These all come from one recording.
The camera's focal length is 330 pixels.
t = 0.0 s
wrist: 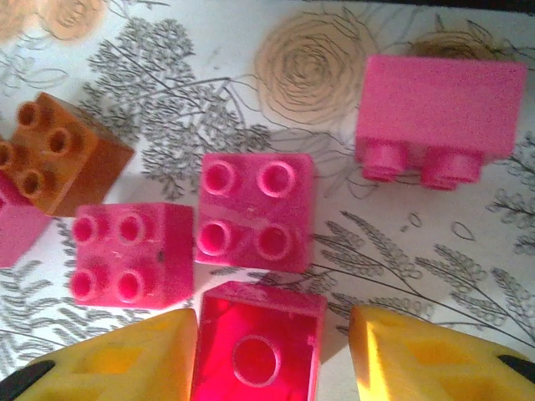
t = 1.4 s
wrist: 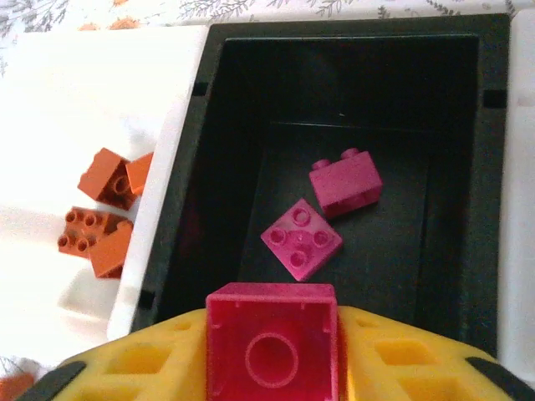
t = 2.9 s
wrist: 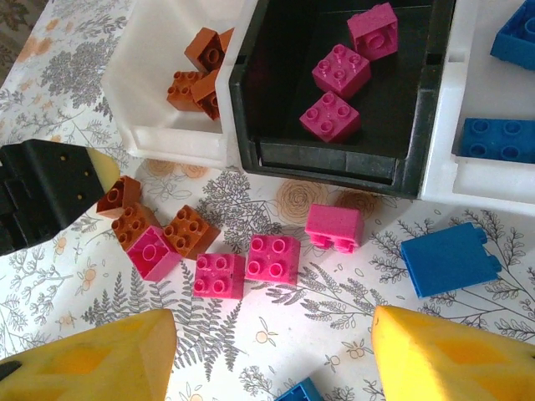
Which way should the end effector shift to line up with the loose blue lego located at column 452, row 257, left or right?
right
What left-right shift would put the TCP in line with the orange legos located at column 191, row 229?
left 61 mm
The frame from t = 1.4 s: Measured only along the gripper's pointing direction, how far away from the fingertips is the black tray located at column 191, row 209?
52 mm
